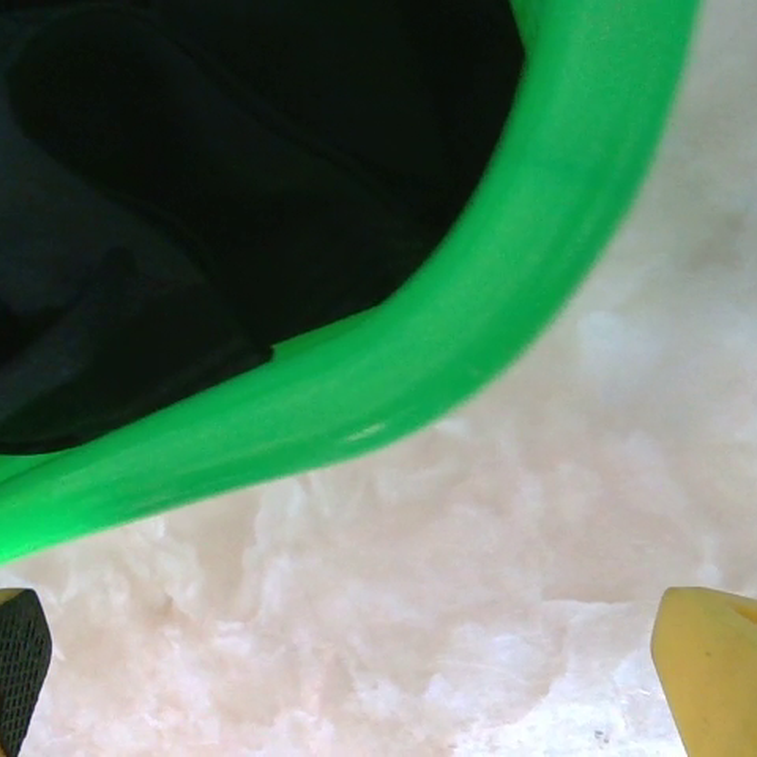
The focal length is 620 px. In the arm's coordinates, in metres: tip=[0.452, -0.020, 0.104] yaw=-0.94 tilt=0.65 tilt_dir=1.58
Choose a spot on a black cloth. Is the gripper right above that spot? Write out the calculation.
Black cloth: pixel (106, 197)
Spot straight below the gripper: (523, 489)
Error right in the picture ≈ -0.067 m
Error up in the picture ≈ 0.071 m
Picture right, in the arm's axes = (cos(yaw), sin(yaw)) = (cos(-0.94), sin(-0.94)) = (0.590, -0.808)
Picture up, in the arm's axes = (-sin(yaw), cos(yaw)) = (0.808, 0.590)
Move = error right · picture right + error up · picture up = -0.067 · (0.590, -0.808) + 0.071 · (0.808, 0.590) = (0.018, 0.096) m
Goal = tip + move = (0.452, -0.020) + (0.018, 0.096) = (0.470, 0.076) m
Length of the move = √(0.018² + 0.096²) = 0.098 m
Lined up (within 0.02 m)? 0.098 ≥ 0.02, so no
